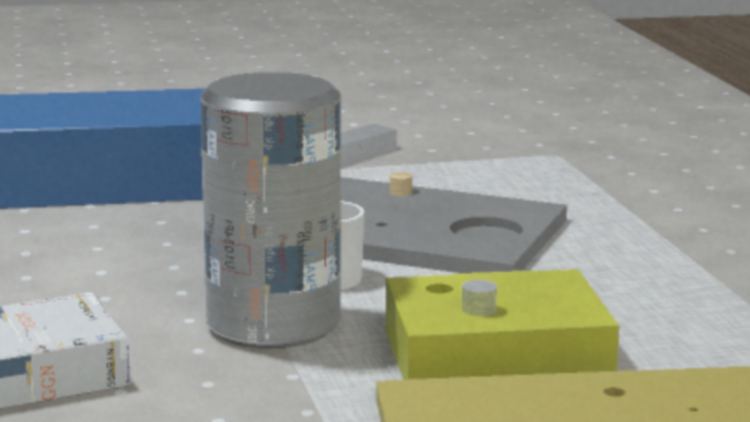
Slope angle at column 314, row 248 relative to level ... 90 degrees
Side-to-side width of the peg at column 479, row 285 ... 1.6 centimetres
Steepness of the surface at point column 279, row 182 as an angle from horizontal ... 90 degrees
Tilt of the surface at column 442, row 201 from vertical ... 90 degrees
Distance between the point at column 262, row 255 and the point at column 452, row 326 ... 9.7 centimetres
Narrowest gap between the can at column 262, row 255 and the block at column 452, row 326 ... 2.2 centimetres
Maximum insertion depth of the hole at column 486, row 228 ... 0.6 centimetres
